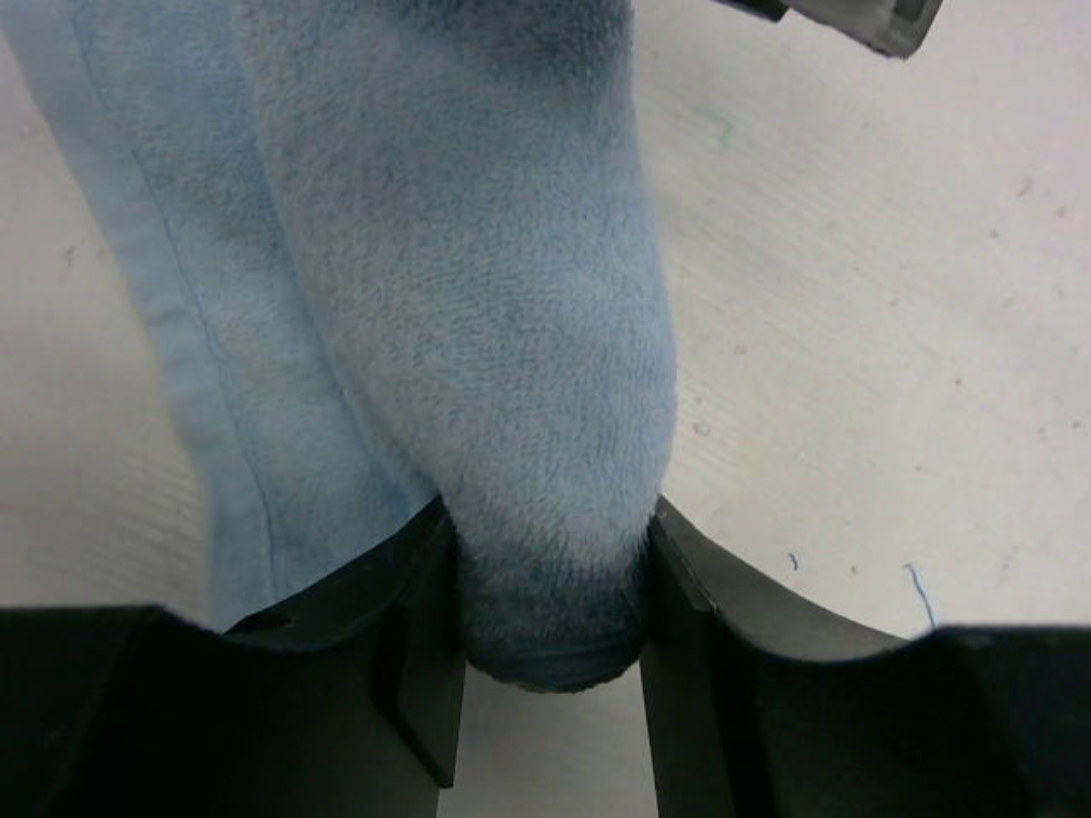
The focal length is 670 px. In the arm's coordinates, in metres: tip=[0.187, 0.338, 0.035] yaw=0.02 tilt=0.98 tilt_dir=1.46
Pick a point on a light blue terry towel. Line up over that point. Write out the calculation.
Light blue terry towel: at (372, 212)
Going straight down, the gripper lands at: (552, 500)
Gap right in the image ≈ -0.038 m
Gap up in the image ≈ 0.057 m
Image right, in the arm's axes = (cos(yaw), sin(yaw)) = (cos(0.02), sin(0.02)) = (1.000, 0.020)
Image up, in the arm's axes = (-sin(yaw), cos(yaw)) = (-0.020, 1.000)
Move = gap right × image right + gap up × image up = -0.038 × (1.000, 0.020) + 0.057 × (-0.020, 1.000) = (-0.039, 0.056) m
New position = tip + move = (0.187, 0.338) + (-0.039, 0.056) = (0.148, 0.394) m
Distance to move = √((-0.039)² + 0.056²) = 0.068 m
Already lined up (within 0.02 m)? 0.068 ≥ 0.02, so no
